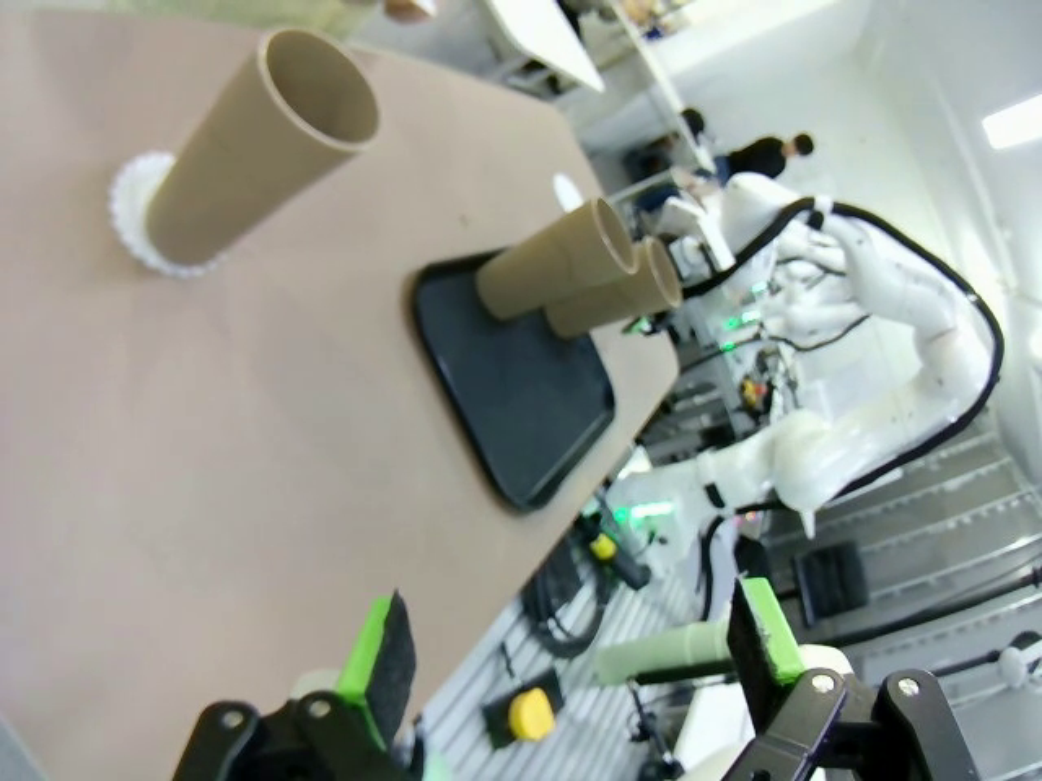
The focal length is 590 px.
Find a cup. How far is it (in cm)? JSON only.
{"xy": [583, 251], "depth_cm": 55.3}
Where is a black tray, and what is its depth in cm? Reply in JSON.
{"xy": [529, 391], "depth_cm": 65.9}
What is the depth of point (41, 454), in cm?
23.7
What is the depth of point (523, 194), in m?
0.823
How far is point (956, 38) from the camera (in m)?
2.616
